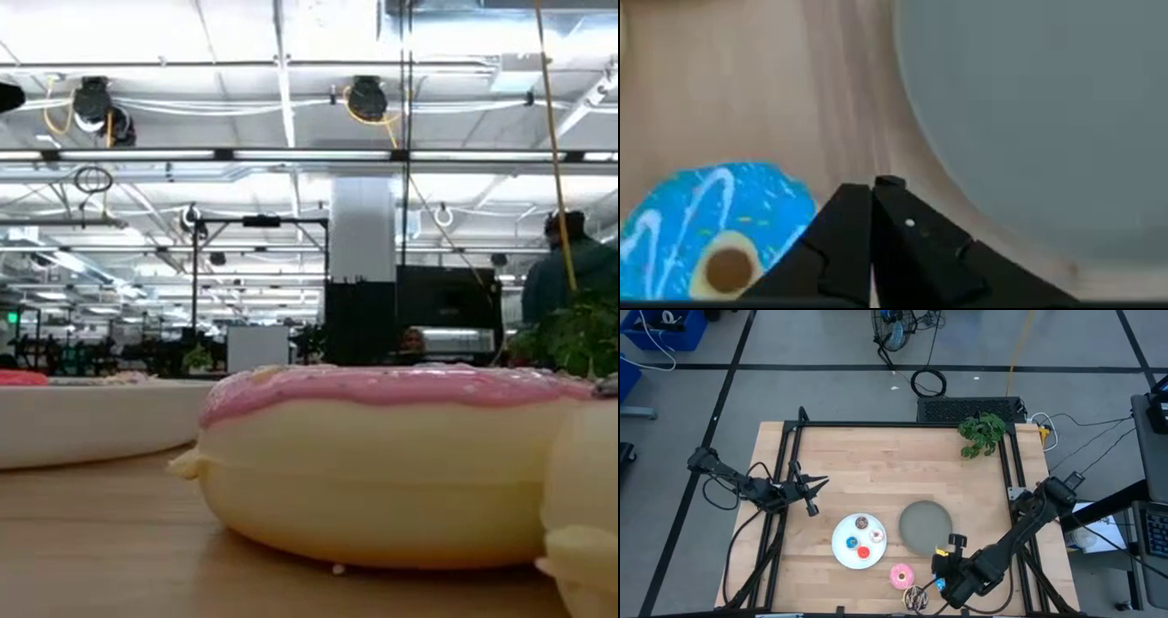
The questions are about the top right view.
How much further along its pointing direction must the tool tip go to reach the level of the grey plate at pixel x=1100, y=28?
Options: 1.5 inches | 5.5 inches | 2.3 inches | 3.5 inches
5.5 inches

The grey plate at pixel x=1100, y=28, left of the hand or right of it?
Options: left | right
right

